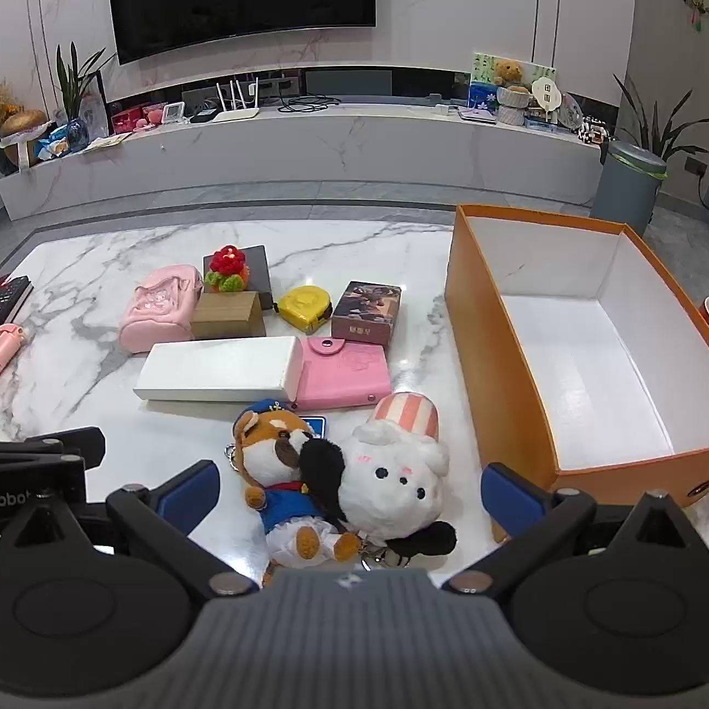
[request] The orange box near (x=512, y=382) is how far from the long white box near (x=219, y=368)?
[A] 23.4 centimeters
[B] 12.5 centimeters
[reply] [A]
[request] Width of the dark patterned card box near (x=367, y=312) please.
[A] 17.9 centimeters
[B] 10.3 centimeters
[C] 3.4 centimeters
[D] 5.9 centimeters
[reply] [D]
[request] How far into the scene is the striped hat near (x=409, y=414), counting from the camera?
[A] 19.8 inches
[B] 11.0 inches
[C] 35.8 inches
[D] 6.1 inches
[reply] [B]
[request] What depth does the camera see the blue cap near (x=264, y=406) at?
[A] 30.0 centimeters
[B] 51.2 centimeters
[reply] [A]
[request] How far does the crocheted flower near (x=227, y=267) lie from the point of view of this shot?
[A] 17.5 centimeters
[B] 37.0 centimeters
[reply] [B]
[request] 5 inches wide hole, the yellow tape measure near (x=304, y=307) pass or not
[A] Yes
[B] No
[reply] [A]
